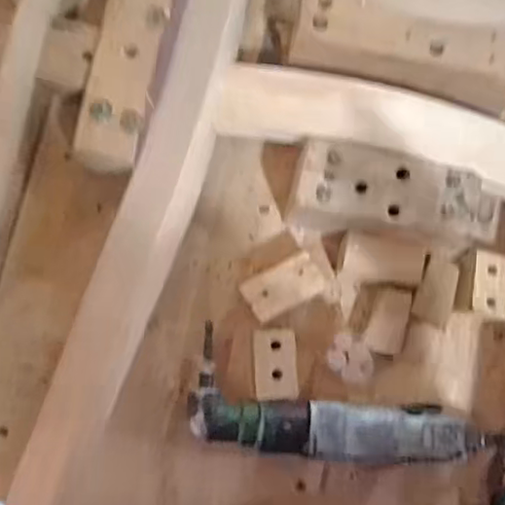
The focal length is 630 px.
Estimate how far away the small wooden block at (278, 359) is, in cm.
52.4
